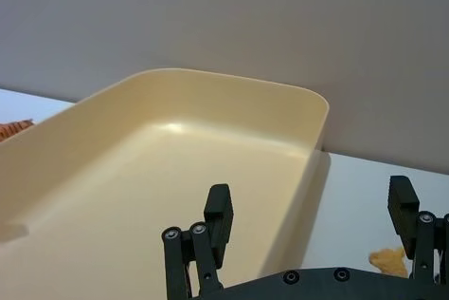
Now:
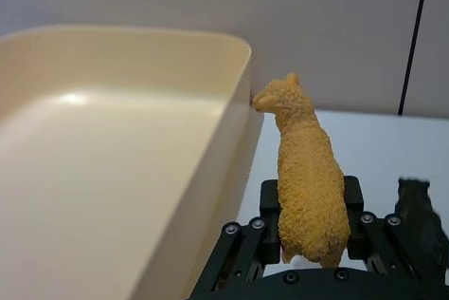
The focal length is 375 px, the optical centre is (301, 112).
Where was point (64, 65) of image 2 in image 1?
[171, 98]
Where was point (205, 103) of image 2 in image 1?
[281, 143]
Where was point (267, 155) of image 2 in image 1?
[333, 197]
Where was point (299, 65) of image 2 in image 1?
[366, 120]
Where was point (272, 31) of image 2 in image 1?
[346, 89]
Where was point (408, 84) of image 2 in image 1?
out of view
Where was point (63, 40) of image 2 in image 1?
[174, 79]
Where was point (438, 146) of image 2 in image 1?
out of view
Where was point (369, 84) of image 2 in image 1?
[428, 143]
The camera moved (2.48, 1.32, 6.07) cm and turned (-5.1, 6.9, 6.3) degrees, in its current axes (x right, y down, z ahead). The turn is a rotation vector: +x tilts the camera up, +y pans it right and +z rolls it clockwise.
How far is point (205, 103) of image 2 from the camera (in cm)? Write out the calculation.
Match in image 1: (281, 143)
Lens distortion: small
With the camera's turn undone = (281, 143) rotated by (5.1, -6.9, -6.3) degrees = (237, 114)
Parallax in x = 237 - 205 = 32 px
Pixels from centre = 237 - 301 = -64 px
Depth = (focal length * move right - pixels from centre * move ahead) / parallax = (375 * 2.48 - (-64) * 6.07) / 32 = (930 - (-388.48)) / 32 = 1318.48 / 32 = 41.2 cm
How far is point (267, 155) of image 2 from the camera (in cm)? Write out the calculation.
Match in image 1: (333, 197)
Lens distortion: small
With the camera's turn undone = (333, 197) rotated by (5.1, -6.9, -6.3) degrees = (295, 161)
Parallax in x = 295 - 267 = 28 px
Pixels from centre = 295 - 301 = -6 px
Depth = (focal length * move right - pixels from centre * move ahead) / parallax = (375 * 2.48 - (-6) * 6.07) / 28 = (930 - (-36.42)) / 28 = 966.42 / 28 = 34.5 cm
